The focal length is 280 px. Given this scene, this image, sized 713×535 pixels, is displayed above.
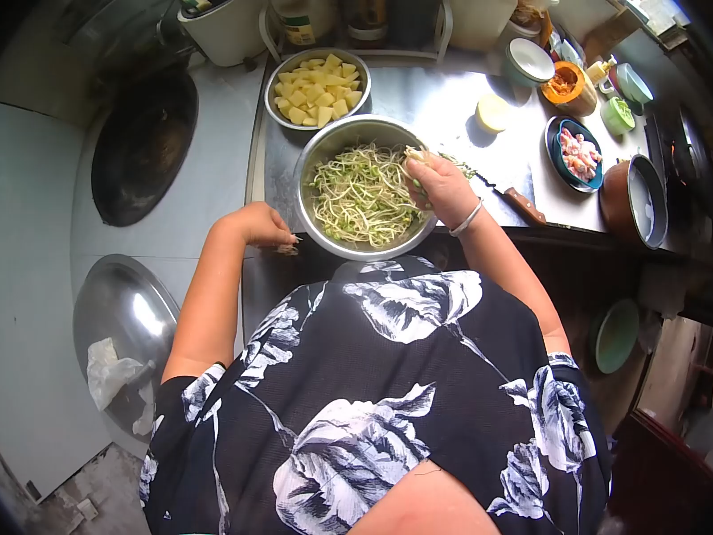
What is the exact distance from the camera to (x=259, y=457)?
0.14 meters

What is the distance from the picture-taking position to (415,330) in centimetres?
22.1

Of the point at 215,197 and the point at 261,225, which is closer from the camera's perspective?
the point at 261,225

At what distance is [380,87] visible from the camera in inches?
57.77

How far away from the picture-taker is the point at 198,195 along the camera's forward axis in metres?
0.51

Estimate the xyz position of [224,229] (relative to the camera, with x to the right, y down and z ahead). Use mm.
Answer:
(-171, -51, 325)

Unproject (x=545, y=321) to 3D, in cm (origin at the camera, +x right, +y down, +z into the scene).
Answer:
(23.9, 6.6, 28.2)

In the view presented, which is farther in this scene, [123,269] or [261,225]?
[123,269]

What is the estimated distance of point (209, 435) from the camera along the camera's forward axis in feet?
0.48

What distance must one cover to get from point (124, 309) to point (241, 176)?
16.06 inches

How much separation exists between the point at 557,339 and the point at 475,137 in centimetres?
44.3

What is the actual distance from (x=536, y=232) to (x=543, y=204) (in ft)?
2.88

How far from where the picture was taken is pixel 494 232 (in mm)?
308

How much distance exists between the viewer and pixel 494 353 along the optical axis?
197 mm

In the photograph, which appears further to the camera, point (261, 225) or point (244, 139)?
point (244, 139)

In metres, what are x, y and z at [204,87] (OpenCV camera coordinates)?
(-0.366, -0.440, 0.485)

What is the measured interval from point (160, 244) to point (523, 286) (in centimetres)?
69.7

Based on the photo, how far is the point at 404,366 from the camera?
0.623 feet

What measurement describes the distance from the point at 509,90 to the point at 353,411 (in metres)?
0.70

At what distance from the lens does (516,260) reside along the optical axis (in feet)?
0.99

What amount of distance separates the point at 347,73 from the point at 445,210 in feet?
1.31
